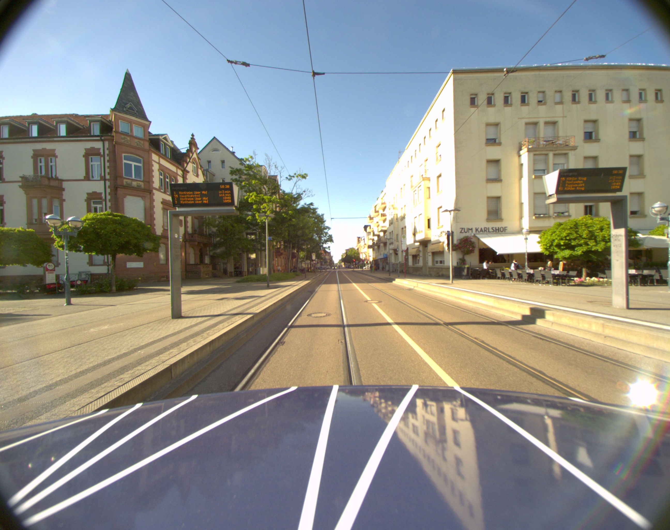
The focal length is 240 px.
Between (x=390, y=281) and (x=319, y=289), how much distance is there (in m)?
7.20

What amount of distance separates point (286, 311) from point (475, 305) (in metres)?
6.77

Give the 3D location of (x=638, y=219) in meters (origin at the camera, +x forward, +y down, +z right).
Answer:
(20.87, -4.29, 26.84)

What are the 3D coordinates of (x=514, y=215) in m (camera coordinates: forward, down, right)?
(20.93, -4.65, 15.84)

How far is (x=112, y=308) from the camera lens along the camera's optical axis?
33.7 ft

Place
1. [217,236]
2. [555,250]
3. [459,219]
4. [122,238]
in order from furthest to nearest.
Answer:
[217,236] → [459,219] → [555,250] → [122,238]

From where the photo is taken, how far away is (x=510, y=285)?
1459 centimetres

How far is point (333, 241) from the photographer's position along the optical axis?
190 feet

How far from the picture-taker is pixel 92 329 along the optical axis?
630cm

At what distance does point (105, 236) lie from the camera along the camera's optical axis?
13.7 m

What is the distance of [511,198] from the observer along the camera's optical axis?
20.9 meters

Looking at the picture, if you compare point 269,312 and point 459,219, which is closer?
point 269,312

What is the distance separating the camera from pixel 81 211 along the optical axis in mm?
21548

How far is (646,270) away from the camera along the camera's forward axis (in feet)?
45.4

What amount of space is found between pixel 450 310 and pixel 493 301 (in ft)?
4.47

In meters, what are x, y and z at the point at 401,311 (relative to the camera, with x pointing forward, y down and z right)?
(8.25, 1.53, 2.28)

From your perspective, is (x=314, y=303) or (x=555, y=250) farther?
(x=555, y=250)

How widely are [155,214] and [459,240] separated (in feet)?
97.1

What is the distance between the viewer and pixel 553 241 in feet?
49.5

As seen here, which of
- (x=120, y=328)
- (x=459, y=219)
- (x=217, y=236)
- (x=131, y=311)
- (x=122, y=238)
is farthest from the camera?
(x=217, y=236)

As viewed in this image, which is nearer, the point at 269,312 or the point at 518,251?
the point at 269,312

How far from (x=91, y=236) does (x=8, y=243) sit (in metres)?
6.79

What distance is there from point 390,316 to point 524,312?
3.48 metres
